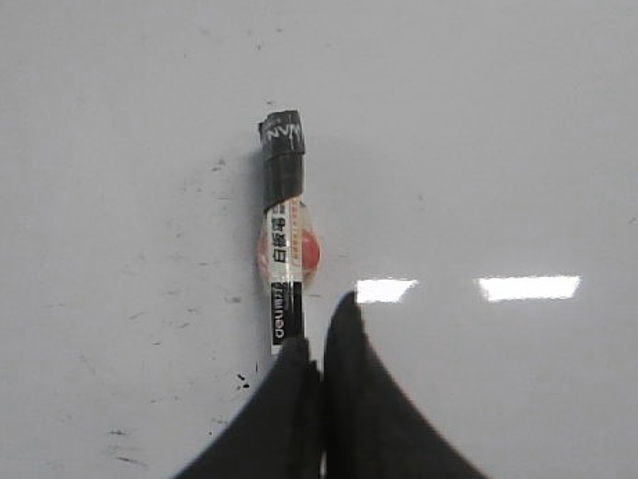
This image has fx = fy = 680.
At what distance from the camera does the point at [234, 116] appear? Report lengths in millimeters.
346
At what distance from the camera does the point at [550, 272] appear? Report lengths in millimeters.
336
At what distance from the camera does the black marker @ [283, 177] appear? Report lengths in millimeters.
312
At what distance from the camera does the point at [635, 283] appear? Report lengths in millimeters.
335
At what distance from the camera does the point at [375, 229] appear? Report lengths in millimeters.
339
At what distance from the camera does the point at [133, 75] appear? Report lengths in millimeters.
348
